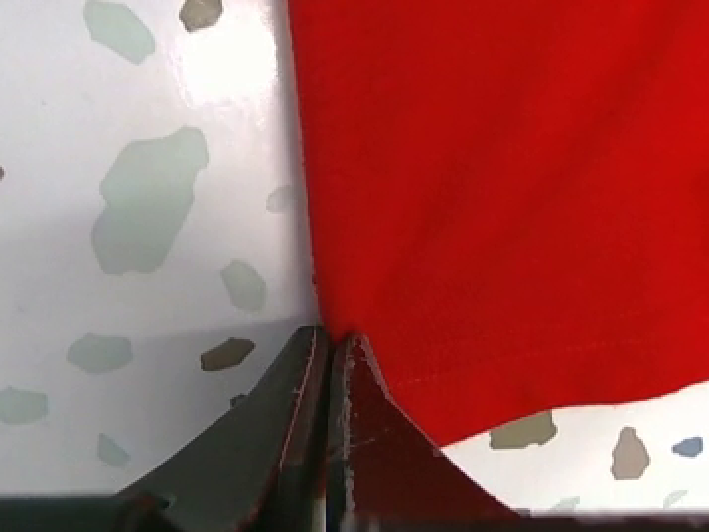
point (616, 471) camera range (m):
0.207
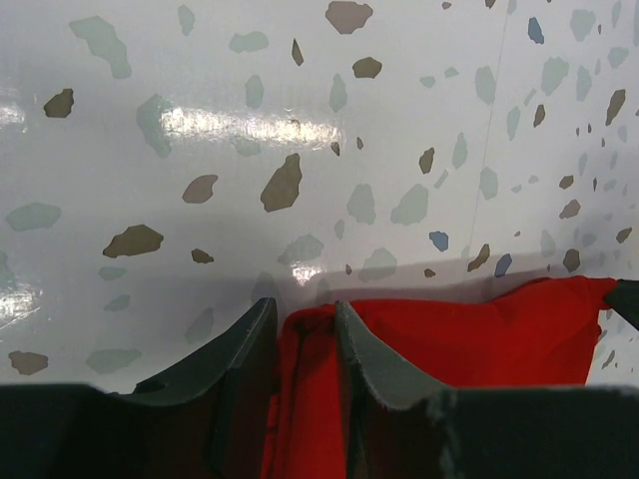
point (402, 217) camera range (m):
0.187
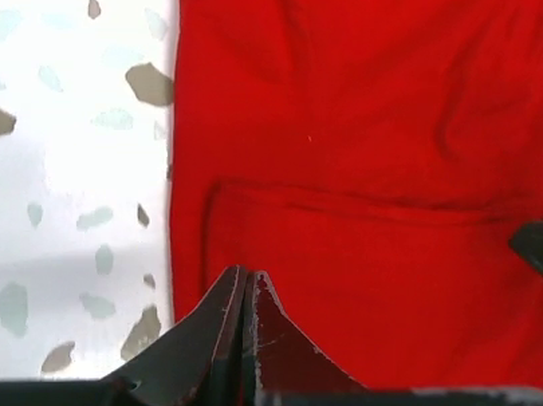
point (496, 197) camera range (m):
0.282
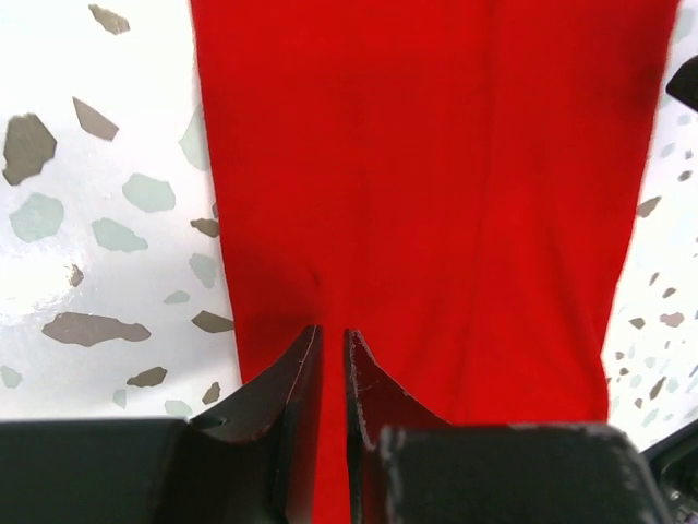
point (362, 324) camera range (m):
0.184
